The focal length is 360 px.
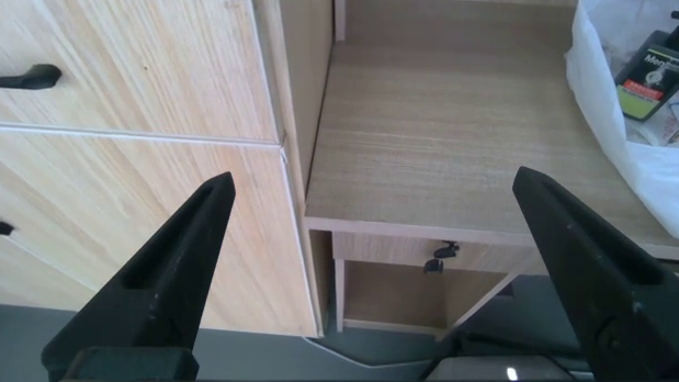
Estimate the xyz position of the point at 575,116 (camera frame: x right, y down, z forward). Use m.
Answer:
(0.330, -0.103, 0.502)

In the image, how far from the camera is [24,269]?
0.70 meters

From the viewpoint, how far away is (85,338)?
69 millimetres

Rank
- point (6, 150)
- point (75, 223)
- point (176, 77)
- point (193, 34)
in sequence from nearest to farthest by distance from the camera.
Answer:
point (193, 34), point (176, 77), point (6, 150), point (75, 223)

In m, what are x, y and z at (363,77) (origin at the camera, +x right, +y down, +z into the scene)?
(0.037, -0.168, 0.539)

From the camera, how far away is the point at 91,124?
12.32 inches

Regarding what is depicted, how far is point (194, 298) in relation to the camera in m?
0.10

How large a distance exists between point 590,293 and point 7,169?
52.3cm

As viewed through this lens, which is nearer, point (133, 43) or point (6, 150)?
point (133, 43)

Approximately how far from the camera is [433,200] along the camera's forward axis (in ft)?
1.37

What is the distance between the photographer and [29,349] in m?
1.02

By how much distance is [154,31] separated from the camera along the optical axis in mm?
230

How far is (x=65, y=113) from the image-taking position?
305 millimetres

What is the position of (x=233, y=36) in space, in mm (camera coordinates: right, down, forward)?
(-67, -97, 227)

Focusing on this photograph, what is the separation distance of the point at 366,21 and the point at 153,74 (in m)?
0.46

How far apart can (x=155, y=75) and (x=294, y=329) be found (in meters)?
0.78

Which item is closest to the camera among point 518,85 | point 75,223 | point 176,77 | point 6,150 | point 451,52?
point 176,77

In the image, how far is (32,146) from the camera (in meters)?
0.35

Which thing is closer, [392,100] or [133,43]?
[133,43]

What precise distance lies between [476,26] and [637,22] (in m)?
0.22

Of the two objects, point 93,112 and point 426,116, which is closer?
point 93,112

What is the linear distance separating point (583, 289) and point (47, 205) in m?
0.56

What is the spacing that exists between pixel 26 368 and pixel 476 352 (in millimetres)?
1253
